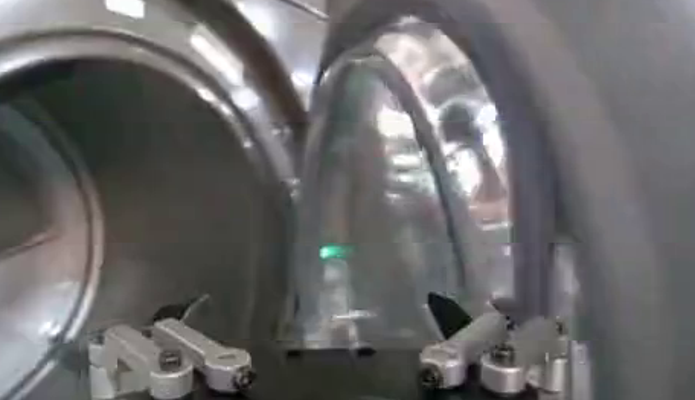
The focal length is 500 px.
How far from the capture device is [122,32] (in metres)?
0.43

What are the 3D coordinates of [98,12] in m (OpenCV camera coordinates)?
(-0.211, -0.158, 0.403)

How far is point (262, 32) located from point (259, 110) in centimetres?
8.6

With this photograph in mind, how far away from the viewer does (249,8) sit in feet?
1.77

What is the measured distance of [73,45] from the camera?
387mm

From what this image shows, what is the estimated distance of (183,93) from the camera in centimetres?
50.8

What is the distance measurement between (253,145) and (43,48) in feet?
0.83

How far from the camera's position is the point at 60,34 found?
377 mm

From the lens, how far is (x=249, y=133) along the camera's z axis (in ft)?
1.87

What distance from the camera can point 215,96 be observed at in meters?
0.53

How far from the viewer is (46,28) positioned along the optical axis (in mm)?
366

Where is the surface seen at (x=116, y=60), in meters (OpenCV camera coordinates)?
(-0.206, -0.124, 0.428)

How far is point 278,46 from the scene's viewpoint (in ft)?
1.89

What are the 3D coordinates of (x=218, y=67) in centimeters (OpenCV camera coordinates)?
(-13.7, -14.0, 52.1)
